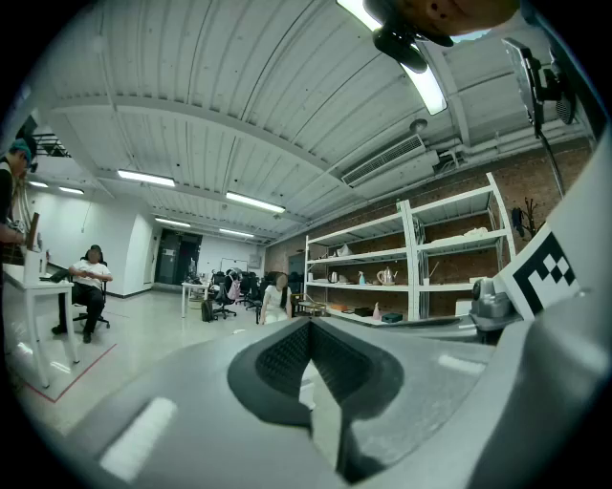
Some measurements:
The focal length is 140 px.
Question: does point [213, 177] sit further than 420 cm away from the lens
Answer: nope

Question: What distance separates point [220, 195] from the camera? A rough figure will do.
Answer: Estimated at 285 cm.

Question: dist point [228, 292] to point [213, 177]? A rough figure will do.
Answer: The distance is about 246 cm.

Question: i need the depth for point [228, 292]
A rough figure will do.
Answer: It's about 295 cm away.

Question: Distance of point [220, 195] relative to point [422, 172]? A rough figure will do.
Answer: The distance is about 378 cm.

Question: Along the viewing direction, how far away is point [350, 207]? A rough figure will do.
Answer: The depth is 277 cm.

